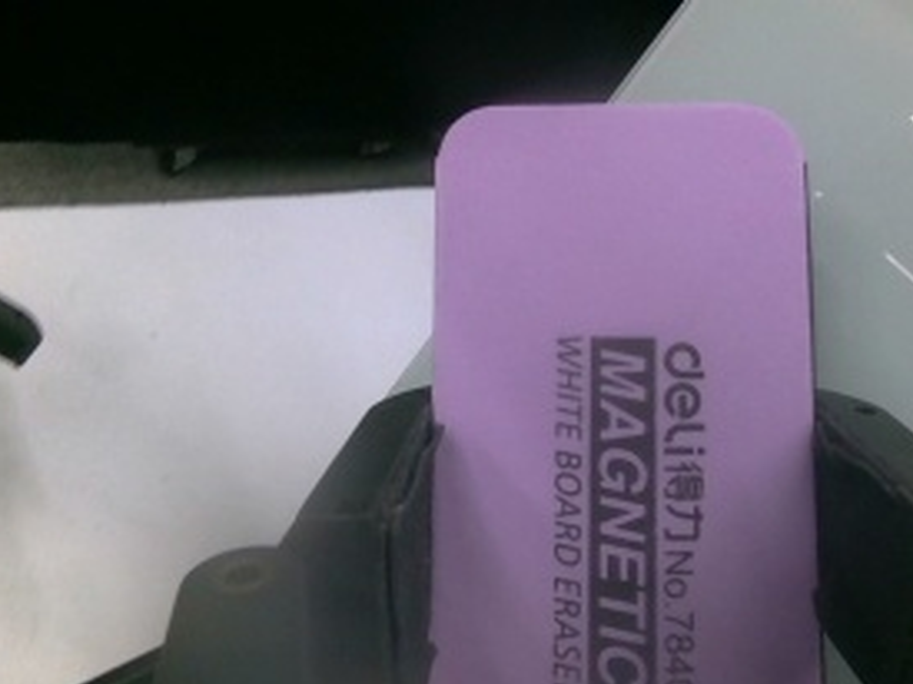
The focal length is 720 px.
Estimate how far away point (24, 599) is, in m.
0.26
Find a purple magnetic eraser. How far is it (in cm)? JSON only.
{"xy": [629, 675], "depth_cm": 8.8}
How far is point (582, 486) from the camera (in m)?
0.09
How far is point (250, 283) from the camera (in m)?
0.40
